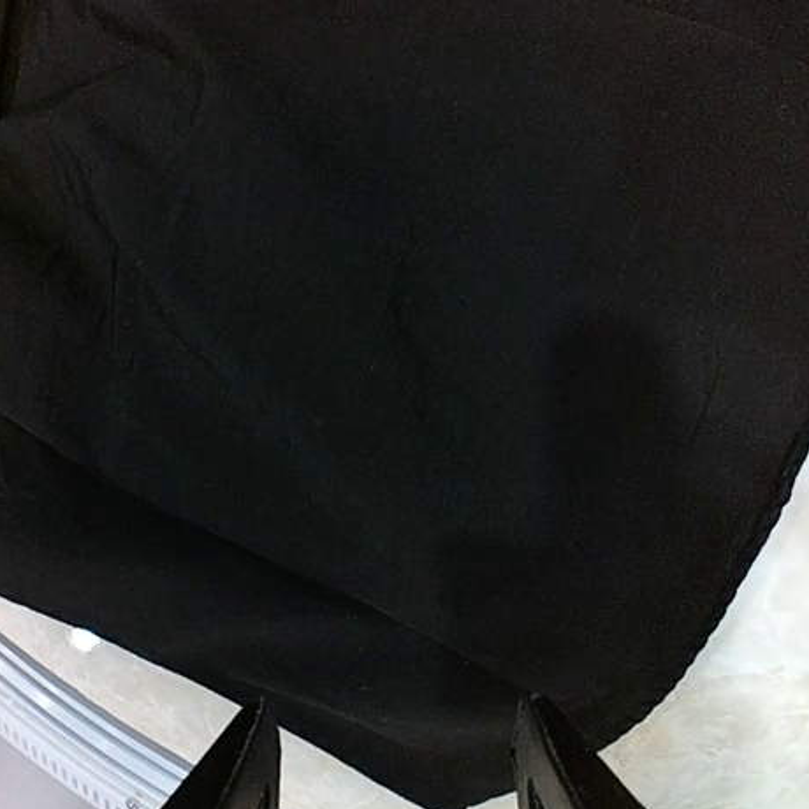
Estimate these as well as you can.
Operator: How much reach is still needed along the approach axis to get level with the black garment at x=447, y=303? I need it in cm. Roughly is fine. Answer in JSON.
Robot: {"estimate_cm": 14}
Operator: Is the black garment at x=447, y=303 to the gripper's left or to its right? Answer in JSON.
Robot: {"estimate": "right"}
